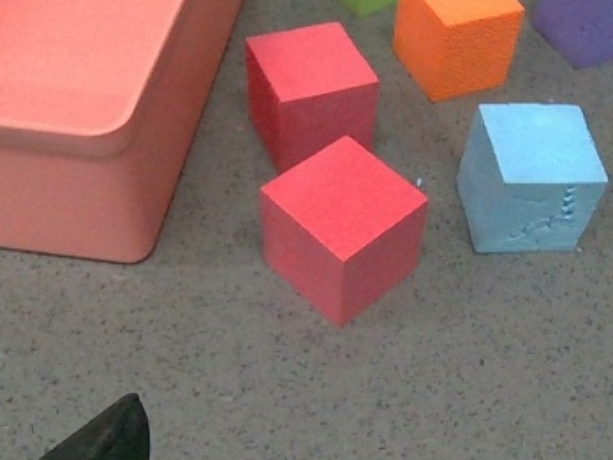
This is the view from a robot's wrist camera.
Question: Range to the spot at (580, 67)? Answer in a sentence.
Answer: It's 0.517 m away.

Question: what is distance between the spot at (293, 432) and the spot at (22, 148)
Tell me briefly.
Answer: ~0.173 m

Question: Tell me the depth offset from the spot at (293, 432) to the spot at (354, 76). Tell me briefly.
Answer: About 0.079 m further away.

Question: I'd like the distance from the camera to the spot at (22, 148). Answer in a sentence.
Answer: I'd say 0.317 m.

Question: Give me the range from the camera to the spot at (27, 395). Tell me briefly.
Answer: 0.334 m.

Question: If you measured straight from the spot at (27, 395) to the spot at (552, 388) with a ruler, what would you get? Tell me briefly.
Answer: Looks like 0.254 m.

